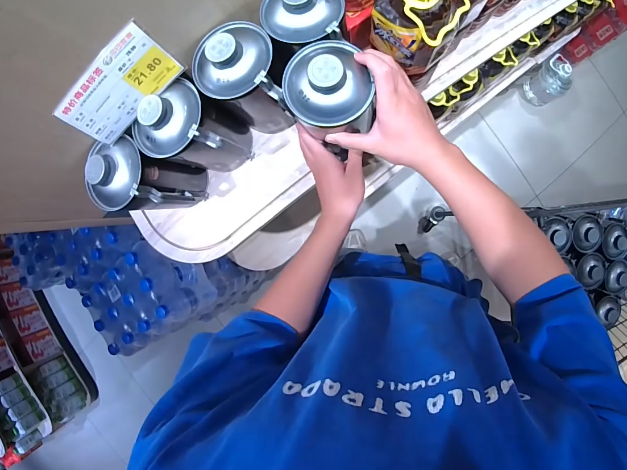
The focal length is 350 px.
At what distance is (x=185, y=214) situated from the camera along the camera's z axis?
64.2 centimetres

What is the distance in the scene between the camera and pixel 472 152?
1439mm

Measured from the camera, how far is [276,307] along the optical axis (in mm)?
458

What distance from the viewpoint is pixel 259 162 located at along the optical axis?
2.018ft

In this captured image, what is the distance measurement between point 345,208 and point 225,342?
0.240m

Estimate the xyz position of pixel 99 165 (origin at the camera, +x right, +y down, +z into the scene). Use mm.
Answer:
(-270, -82, 373)

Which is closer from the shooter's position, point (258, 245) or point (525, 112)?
point (258, 245)

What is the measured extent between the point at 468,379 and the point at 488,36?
604 mm

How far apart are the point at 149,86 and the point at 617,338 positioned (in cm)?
122.2

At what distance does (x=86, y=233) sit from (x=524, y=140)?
1.687 meters

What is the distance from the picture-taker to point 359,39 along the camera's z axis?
0.489m

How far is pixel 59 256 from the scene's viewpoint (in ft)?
2.525

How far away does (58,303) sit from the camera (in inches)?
67.57

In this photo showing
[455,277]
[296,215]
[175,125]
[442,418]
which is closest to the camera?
[442,418]

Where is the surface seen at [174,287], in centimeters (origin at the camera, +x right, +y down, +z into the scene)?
(-33.0, 12.6, 77.7)

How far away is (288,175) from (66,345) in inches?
82.01

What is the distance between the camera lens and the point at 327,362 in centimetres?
31.0

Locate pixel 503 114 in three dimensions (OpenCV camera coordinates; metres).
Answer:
(0.858, -0.544, 1.353)

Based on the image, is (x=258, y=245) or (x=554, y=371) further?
(x=258, y=245)

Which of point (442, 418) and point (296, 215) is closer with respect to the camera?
point (442, 418)

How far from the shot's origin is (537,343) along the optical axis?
0.947 ft

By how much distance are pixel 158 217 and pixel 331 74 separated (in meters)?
0.469

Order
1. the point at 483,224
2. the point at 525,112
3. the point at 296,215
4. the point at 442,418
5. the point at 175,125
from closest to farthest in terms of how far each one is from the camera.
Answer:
1. the point at 442,418
2. the point at 483,224
3. the point at 175,125
4. the point at 296,215
5. the point at 525,112
